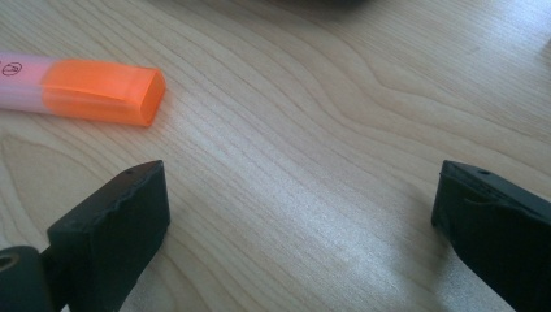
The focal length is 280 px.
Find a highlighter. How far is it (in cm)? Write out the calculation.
Pixel: (98, 91)
Endpoints: (77, 117), (84, 60)
Size in the image = sqrt((84 - 77)**2 + (117 - 60)**2) = 57 px
Real size ~ 2.3 cm
Depth = focal length * real size / size in the image = 280 * 2.3 / 57 = 11.3 cm
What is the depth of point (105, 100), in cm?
10.6
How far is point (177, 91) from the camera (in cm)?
12.3
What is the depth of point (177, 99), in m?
0.121
